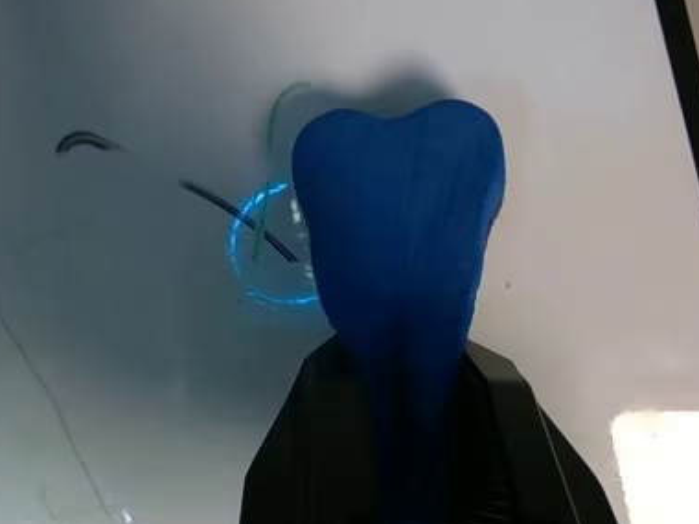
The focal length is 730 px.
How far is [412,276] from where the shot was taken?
122 mm

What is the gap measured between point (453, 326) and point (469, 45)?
66 mm

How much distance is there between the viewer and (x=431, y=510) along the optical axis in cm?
12.1

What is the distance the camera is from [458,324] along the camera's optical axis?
0.119 m

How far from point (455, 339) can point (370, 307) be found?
0.015 m

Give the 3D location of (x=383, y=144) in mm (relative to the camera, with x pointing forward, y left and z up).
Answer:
(125, -6, 20)

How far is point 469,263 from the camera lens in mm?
120

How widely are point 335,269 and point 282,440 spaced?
0.109 feet

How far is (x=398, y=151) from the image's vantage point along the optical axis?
0.125 m

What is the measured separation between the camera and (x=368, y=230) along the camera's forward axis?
12.3 centimetres

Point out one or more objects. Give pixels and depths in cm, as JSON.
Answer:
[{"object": "blue eraser", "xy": [403, 267], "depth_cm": 12.2}]

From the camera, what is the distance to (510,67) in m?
0.155

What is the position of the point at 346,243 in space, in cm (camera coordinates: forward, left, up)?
(12.2, 0.0, 0.3)

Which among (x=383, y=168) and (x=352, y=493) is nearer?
(x=352, y=493)

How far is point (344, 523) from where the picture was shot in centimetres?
8.5

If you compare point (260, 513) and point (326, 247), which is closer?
point (260, 513)
